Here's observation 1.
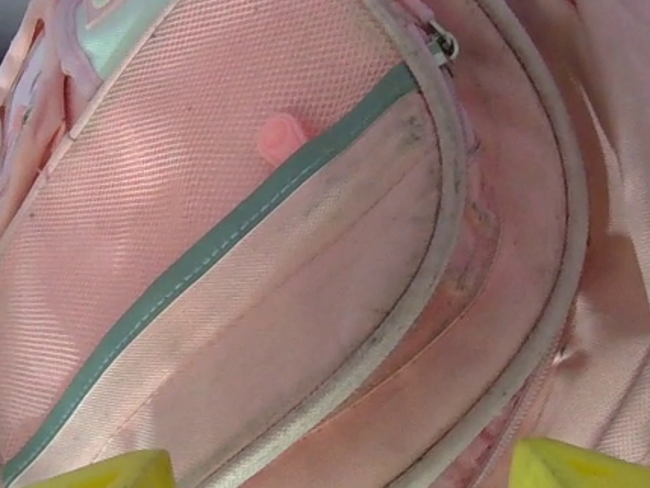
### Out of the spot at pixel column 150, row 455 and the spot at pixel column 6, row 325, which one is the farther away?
the spot at pixel column 6, row 325

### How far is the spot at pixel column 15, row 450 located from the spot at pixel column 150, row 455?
16.5 cm

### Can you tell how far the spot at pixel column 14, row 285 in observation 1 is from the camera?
23.6 cm

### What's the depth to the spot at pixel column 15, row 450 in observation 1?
21.8 cm

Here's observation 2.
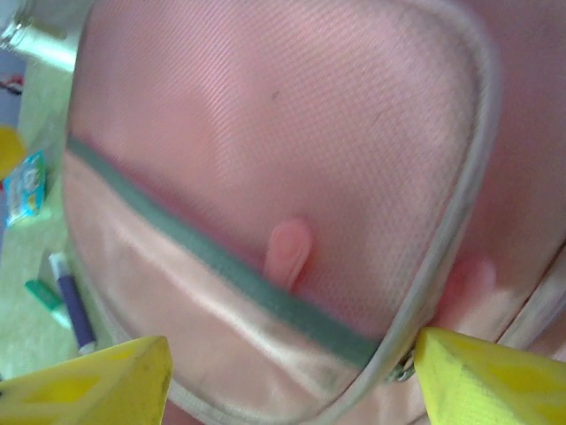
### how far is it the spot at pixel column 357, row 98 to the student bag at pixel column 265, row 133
3.3 cm

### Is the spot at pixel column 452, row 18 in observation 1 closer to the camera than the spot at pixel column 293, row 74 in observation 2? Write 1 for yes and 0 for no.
0

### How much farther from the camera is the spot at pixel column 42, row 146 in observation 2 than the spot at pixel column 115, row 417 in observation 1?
30.3 cm

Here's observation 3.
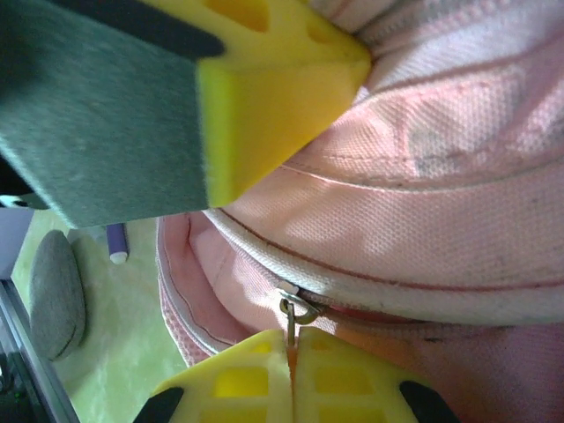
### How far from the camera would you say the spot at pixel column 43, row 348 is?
35.9 cm

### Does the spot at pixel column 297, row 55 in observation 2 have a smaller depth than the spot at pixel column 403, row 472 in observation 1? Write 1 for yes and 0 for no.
1

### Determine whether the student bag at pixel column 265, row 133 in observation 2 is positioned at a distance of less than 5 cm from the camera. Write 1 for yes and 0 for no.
0

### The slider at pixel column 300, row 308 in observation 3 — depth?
9.1 cm

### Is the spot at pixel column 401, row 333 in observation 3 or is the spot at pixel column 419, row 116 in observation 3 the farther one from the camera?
the spot at pixel column 401, row 333 in observation 3

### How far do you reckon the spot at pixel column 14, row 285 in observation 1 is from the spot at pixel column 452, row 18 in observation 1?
19.3 cm

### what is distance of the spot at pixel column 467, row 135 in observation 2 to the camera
8.6 cm

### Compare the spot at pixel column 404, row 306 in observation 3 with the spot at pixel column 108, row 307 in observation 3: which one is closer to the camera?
the spot at pixel column 404, row 306 in observation 3

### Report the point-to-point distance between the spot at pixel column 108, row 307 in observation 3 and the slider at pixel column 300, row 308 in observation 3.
30.6 cm

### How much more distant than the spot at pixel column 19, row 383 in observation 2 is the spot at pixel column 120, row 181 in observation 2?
9.5 cm

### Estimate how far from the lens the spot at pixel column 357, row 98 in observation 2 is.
10.4 cm

